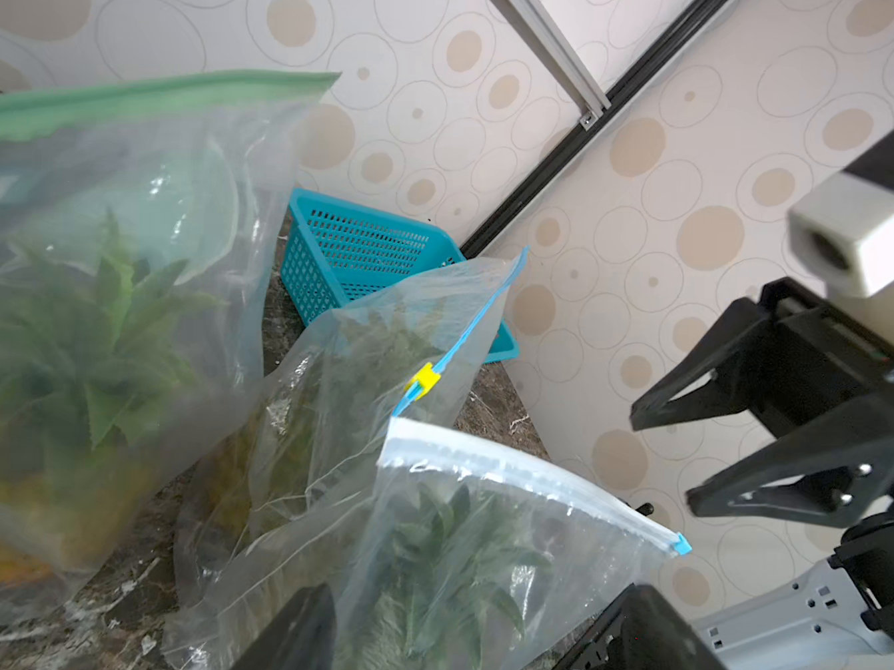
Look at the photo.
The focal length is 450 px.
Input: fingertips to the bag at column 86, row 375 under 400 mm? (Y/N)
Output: Y
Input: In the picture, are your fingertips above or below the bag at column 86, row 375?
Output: below
